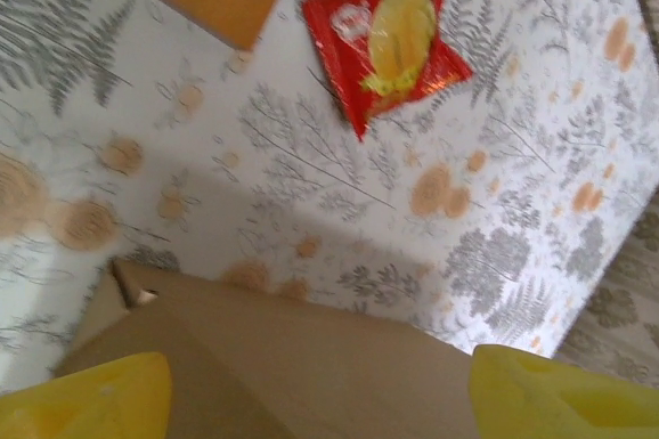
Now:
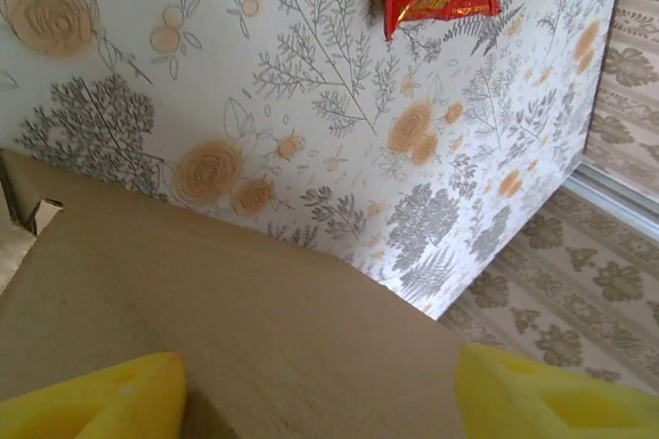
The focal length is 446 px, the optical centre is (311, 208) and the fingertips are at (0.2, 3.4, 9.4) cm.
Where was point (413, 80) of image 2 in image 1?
[414, 152]
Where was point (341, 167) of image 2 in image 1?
[368, 245]
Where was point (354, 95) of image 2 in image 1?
[356, 186]
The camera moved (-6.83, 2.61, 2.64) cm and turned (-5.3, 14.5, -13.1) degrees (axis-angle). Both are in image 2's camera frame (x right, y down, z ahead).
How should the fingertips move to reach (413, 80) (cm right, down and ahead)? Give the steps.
In image 1: (414, 152)
Lens distortion: small
With the camera's turn undone = (414, 152) rotated by (5.3, -14.5, 13.1) degrees = (315, 124)
Shift in x = 315 - 413 = -98 px
Pixels from centre = 315 - 311 = 4 px
Depth = (focal length × move right - pixels from centre × move ahead) / shift = (446 × (-6.83) - 4 × 2.64) / (-98) = (-3046.18 - 10.56) / (-98) = -3056.74 / (-98) = 31.2 cm
Right of the camera = (x - centre x) × depth / focal length = (413 - 311) × 31.2 / 446 = 7.1 cm
Down from the camera = (y - centre y) × depth / focal length = (80 - 208) × 31.2 / 446 = -9.0 cm
From the fingertips = (right, down, depth) - fingertips = (7.1, -9.0, 31.2) - (0.2, 3.4, 9.4) = (6.9, -12.4, 21.8) cm
Would the fingertips close on that exact spot? no
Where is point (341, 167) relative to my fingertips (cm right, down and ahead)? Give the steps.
In image 1: (368, 245)
Lens distortion: small
With the camera's turn undone = (368, 245) rotated by (5.3, -14.5, 13.1) degrees = (250, 203)
Shift in x = 250 - 341 = -91 px
Pixels from centre = 250 - 311 = -61 px
Depth = (focal length × move right - pixels from centre × move ahead) / shift = (446 × (-6.83) - (-61) × 2.64) / (-91) = (-3046.18 - (-161.04)) / (-91) = -2885.14 / (-91) = 31.7 cm
Right of the camera = (x - centre x) × depth / focal length = (341 - 311) × 31.7 / 446 = 2.1 cm
Down from the camera = (y - centre y) × depth / focal length = (167 - 208) × 31.7 / 446 = -2.9 cm
From the fingertips = (right, down, depth) - fingertips = (2.1, -2.9, 31.7) - (0.2, 3.4, 9.4) = (1.9, -6.3, 22.3) cm
Would the fingertips close on that exact spot? no
